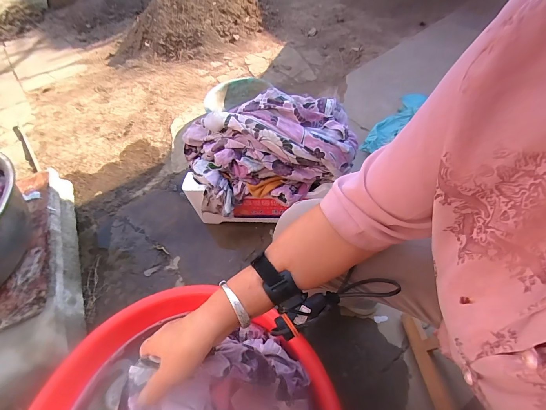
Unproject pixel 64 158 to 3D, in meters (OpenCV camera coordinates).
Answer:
(-0.967, -0.217, 1.289)

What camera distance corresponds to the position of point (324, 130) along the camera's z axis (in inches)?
28.10

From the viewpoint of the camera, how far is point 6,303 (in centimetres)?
73.3

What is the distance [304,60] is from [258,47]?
309mm

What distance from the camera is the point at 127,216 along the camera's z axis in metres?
1.063

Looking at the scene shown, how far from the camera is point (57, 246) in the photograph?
35.16 inches

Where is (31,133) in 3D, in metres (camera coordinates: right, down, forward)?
(-1.216, -0.361, 1.404)

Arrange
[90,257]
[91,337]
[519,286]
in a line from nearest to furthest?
1. [519,286]
2. [91,337]
3. [90,257]

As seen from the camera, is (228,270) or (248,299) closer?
(248,299)

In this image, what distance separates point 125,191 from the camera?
1149 millimetres

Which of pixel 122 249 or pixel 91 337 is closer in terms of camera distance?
pixel 91 337

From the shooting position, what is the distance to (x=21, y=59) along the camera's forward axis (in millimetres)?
1801

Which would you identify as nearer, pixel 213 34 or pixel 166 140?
pixel 166 140

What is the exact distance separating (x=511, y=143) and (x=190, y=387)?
42.0 cm

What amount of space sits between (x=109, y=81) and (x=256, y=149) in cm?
134.9

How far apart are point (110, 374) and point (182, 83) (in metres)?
1.407

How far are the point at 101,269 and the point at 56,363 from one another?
12.74 inches

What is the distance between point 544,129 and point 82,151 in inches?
61.59

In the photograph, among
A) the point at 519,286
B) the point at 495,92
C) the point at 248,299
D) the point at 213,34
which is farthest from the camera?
the point at 213,34

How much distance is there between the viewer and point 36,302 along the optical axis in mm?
739

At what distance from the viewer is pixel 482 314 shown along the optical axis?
25.2 centimetres

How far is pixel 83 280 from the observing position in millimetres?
917

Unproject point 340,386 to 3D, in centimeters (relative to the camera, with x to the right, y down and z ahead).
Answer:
(16.8, 45.0, 69.1)
